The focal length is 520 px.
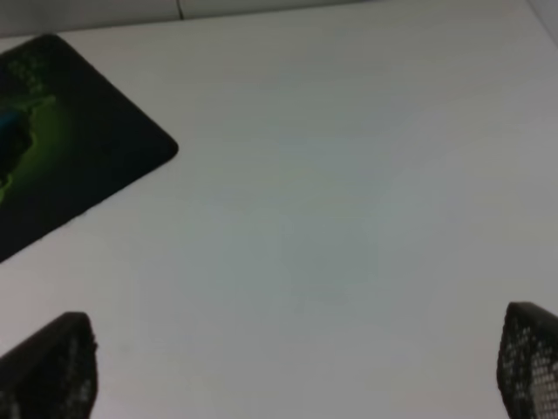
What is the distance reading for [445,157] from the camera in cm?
48.5

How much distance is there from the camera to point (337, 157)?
494 millimetres

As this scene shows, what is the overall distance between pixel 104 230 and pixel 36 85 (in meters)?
0.226

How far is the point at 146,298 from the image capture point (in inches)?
16.40

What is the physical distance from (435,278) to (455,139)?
0.512ft

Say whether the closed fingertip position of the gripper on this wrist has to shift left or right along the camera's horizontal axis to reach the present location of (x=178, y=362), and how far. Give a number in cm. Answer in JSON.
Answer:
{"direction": "left", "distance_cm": 7.6}

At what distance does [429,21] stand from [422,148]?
8.07 inches

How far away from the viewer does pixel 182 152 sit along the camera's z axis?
51.1 centimetres

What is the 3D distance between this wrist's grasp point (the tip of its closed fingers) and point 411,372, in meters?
0.274

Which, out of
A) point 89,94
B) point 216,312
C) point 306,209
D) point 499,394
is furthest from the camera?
point 89,94

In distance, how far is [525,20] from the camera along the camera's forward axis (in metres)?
0.603

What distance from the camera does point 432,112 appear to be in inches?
20.56

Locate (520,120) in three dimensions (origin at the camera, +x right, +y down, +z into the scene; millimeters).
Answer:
(232, -89, 507)

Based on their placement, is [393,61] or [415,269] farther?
[393,61]

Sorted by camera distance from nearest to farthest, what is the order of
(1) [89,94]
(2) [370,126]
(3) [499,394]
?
1. (3) [499,394]
2. (2) [370,126]
3. (1) [89,94]

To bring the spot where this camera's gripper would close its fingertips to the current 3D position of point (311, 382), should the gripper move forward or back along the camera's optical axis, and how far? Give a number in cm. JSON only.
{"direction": "forward", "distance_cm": 24.7}

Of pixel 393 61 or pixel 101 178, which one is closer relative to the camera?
pixel 101 178

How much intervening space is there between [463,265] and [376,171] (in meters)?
0.117

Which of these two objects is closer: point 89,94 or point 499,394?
point 499,394

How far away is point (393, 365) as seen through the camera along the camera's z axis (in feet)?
1.216

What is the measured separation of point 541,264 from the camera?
1.350ft

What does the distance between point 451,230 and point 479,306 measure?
70 millimetres

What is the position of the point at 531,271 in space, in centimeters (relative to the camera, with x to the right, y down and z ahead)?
(19.5, 4.5, 40.8)

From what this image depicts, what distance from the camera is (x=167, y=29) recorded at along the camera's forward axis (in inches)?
25.06

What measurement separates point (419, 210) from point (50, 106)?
1.285 ft

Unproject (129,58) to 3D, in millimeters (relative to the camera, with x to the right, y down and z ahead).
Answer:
(-170, -176, 607)

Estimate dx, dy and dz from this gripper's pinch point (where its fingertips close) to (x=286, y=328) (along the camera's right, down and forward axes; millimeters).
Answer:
(2, 56, 273)
